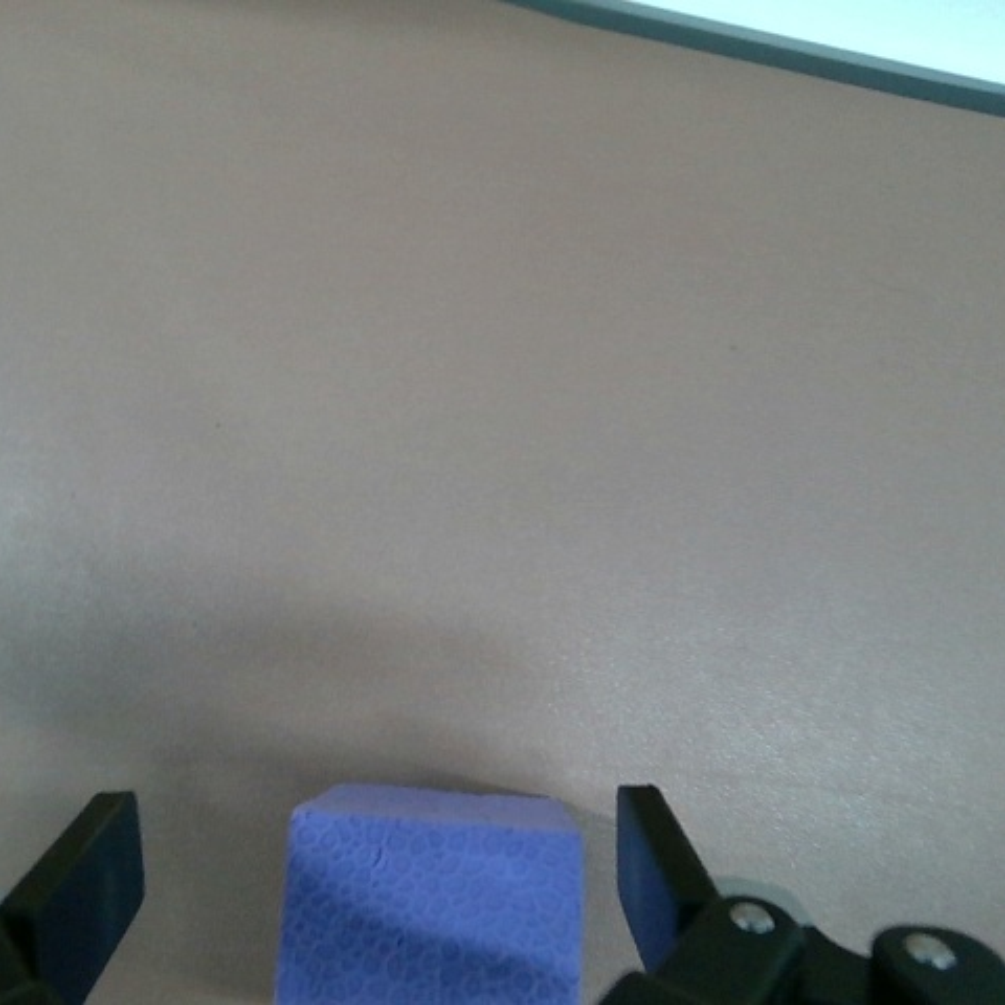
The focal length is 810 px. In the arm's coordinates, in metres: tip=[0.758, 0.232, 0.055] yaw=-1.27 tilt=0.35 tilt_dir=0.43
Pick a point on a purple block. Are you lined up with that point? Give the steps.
Purple block: at (426, 899)
Where the gripper would land: (382, 798)
Gap right in the image ≈ 0.009 m
Gap up in the image ≈ -0.018 m
Image right, in the arm's axes = (cos(yaw), sin(yaw)) = (cos(-1.27), sin(-1.27)) = (0.296, -0.955)
Image up, in the arm's axes = (-sin(yaw), cos(yaw)) = (0.955, 0.296)
Move = gap right × image right + gap up × image up = 0.009 × (0.296, -0.955) + (-0.018) × (0.955, 0.296) = (-0.015, -0.014) m
New position = tip + move = (0.758, 0.232) + (-0.015, -0.014) = (0.743, 0.218) m
Distance to move = √((-0.015)² + (-0.014)²) = 0.021 m
Lined up (within 0.02 m)? 0.021 ≥ 0.02, so no
